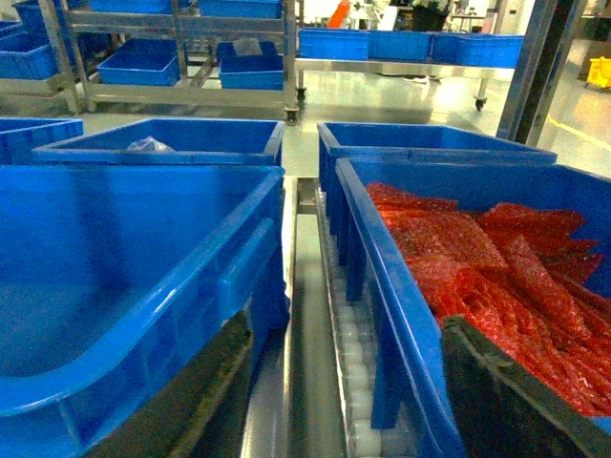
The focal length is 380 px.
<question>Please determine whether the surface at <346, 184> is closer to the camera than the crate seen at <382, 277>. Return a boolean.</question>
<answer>False</answer>
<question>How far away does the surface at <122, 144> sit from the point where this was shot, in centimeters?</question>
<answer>81.6 centimeters.</answer>
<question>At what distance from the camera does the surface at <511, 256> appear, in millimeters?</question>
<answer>450 millimeters.</answer>
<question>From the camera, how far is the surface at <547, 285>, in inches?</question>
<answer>15.1 inches.</answer>
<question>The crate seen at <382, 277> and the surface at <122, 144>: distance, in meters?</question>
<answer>0.764 meters.</answer>
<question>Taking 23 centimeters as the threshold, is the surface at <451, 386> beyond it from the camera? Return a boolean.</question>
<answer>False</answer>
